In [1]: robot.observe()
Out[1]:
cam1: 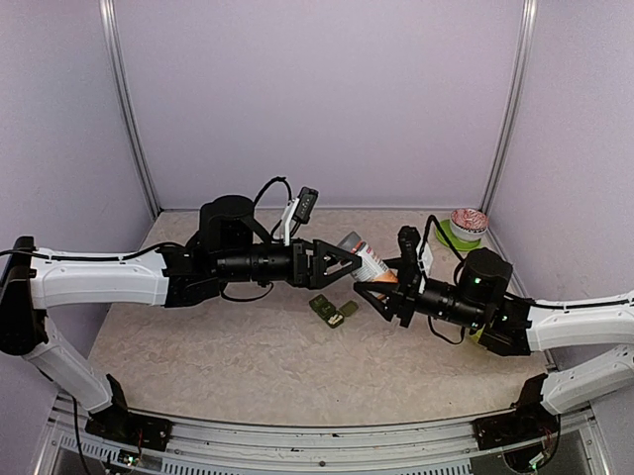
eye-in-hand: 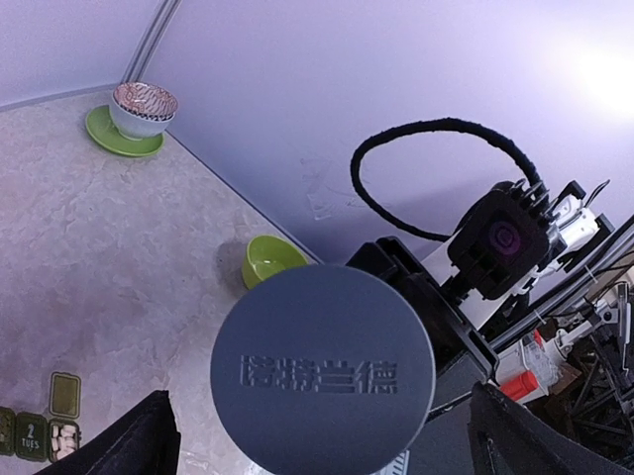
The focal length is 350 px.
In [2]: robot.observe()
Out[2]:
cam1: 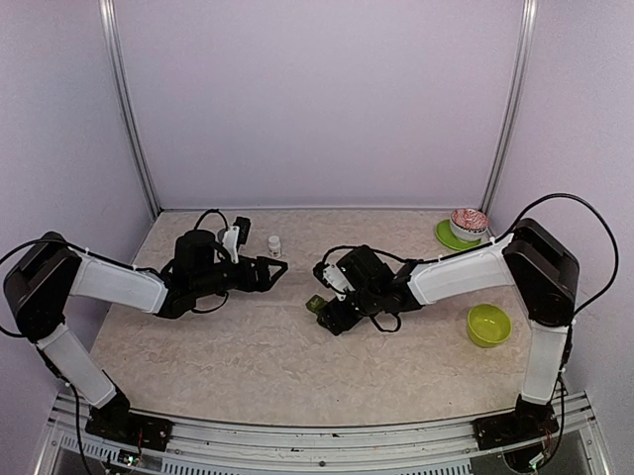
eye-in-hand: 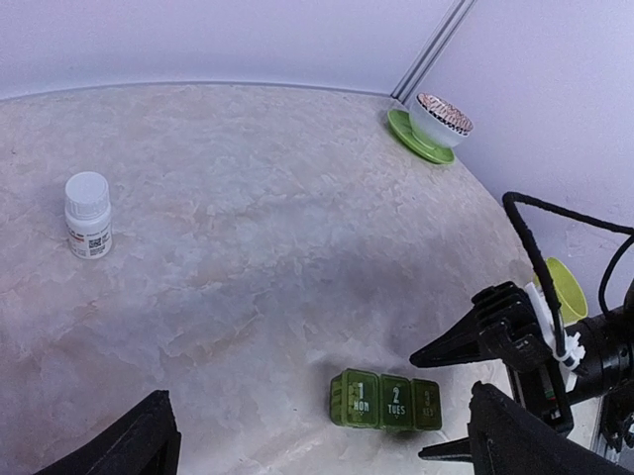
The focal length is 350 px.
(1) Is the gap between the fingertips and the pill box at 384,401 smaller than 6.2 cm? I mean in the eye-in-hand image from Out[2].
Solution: no
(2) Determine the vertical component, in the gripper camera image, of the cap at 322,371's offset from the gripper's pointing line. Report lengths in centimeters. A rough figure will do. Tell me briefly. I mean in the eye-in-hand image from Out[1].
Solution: Just 3 cm up.
